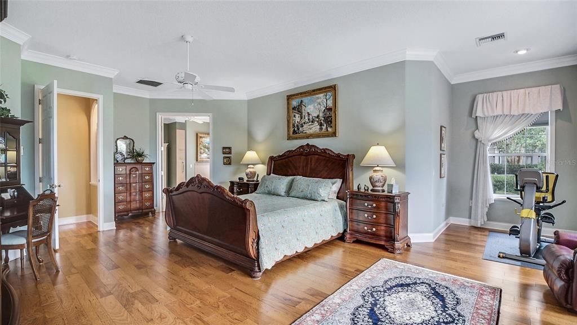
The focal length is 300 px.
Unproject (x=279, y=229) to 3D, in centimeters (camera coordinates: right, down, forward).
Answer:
(-10, 78, 343)

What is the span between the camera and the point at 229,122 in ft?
21.9

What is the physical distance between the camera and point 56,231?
400 centimetres

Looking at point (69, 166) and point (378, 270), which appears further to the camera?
point (69, 166)

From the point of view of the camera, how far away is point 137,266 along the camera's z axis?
11.4 feet

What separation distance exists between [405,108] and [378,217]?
1644 mm

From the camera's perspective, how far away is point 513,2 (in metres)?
3.05

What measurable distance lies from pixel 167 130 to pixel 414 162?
7152 mm

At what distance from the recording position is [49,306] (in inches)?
102

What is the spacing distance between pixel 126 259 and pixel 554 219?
6.24 meters

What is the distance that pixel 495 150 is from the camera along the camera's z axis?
5305mm

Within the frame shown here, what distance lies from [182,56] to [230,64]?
2.49ft

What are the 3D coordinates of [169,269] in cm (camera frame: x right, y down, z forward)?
(-135, 121, 338)

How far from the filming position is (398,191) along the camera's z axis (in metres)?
4.30

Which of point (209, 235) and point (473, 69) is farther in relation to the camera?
point (473, 69)

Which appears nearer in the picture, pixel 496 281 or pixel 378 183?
pixel 496 281

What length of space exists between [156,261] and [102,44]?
2.98 metres

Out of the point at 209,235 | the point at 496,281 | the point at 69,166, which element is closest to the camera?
the point at 496,281

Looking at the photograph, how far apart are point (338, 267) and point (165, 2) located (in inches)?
135

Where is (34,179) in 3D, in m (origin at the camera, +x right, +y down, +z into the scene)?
(-3.66, 0.25, 4.29)

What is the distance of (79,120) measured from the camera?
19.0 feet

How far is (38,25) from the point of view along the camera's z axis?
3523mm

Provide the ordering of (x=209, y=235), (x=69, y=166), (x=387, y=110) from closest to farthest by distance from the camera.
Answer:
1. (x=209, y=235)
2. (x=387, y=110)
3. (x=69, y=166)
